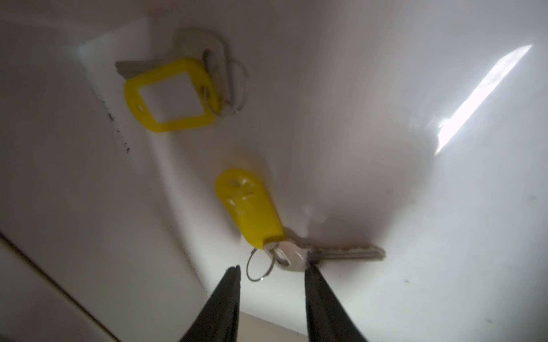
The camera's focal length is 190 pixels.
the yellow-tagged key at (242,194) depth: 8.4 centimetres.
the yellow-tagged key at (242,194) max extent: 4.0 centimetres.
